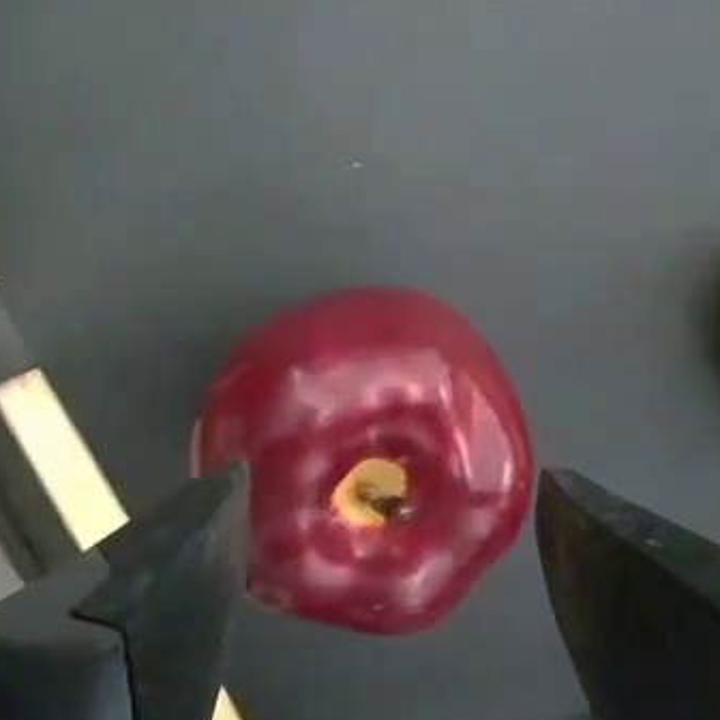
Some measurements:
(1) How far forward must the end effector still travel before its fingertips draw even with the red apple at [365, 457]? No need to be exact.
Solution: 1 centimetre.
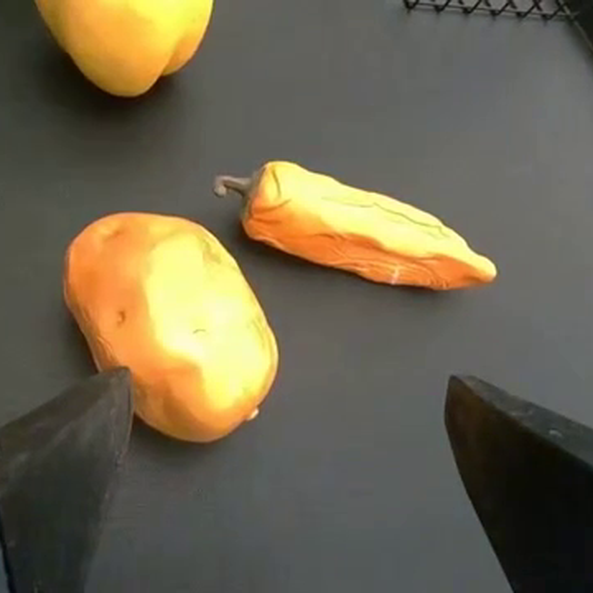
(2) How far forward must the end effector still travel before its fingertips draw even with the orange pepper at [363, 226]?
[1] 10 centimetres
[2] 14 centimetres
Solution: [2]
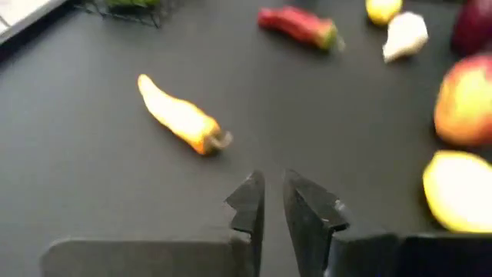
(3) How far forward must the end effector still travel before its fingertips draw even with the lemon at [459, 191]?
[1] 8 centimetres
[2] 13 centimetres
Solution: [1]
